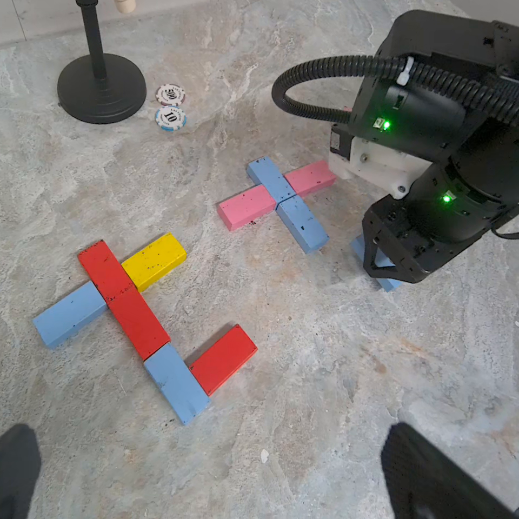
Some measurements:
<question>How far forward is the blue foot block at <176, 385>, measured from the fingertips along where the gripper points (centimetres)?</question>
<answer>About 15.8 cm.</answer>
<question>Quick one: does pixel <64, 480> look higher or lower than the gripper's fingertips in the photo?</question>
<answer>Lower.</answer>
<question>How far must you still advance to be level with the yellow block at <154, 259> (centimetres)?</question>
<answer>About 25.1 cm.</answer>
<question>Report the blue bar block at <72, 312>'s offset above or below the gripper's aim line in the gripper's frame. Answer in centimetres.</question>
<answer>Down: 12.4 cm.</answer>
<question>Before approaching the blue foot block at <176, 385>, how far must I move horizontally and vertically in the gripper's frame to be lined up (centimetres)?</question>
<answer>Left: 3.1 cm and down: 16.4 cm.</answer>
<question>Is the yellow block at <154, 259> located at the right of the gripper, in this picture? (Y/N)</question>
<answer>N.</answer>
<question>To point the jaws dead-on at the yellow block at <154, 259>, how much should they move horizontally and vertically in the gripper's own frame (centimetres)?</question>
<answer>Left: 5.8 cm and down: 10.3 cm.</answer>
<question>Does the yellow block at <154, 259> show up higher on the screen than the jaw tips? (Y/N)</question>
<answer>Y.</answer>
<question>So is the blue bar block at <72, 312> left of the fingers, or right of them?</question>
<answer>Left.</answer>
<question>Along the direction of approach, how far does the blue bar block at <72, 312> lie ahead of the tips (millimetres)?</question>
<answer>About 199 mm.</answer>
